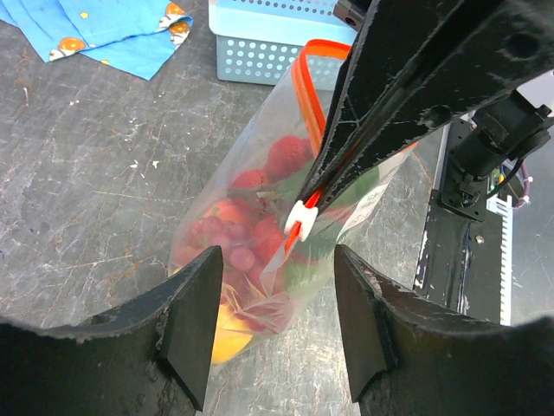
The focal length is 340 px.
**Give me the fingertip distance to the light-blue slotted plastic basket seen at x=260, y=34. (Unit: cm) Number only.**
39.2

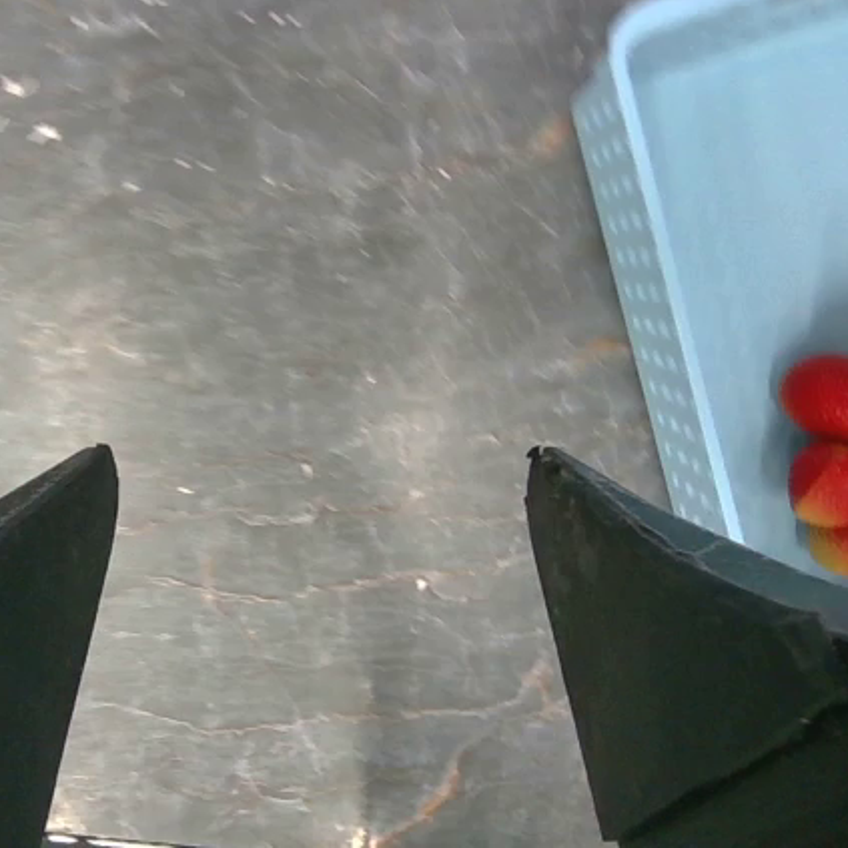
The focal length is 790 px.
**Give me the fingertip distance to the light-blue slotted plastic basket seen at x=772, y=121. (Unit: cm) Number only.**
31.3

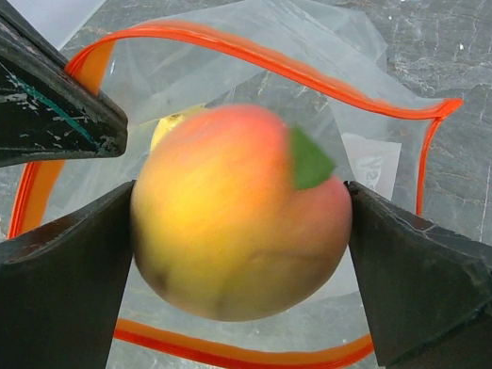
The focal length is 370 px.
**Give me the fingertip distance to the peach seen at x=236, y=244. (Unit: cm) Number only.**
4.4

